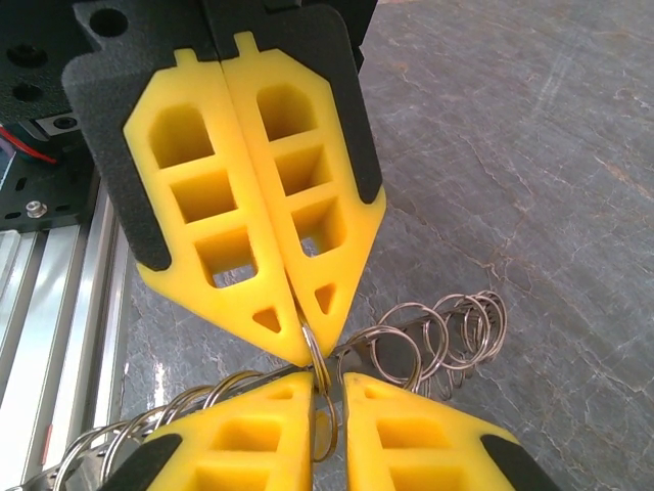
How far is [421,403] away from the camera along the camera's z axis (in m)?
0.075

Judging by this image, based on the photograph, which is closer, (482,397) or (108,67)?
(108,67)

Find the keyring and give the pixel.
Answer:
[429, 338]

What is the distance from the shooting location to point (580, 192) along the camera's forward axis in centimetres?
32.0

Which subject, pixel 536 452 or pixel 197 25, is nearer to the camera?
pixel 197 25

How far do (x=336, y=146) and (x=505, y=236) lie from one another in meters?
0.245

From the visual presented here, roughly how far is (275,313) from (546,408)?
0.200 metres

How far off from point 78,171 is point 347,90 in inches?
12.57

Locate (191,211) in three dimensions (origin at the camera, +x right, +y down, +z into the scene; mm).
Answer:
(-29, -6, 82)

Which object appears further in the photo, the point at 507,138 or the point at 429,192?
the point at 507,138

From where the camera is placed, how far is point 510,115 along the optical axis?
0.388m

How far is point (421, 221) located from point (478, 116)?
6.14 inches

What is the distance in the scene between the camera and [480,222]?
11.83 inches

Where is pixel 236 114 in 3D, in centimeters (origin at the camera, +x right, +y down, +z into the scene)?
(-1.8, -2.5, 7.6)

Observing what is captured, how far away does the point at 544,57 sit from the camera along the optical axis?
457 mm

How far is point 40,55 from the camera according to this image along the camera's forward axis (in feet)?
0.273

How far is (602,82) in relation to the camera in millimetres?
425

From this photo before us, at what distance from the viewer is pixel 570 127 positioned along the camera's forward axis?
1.231 ft
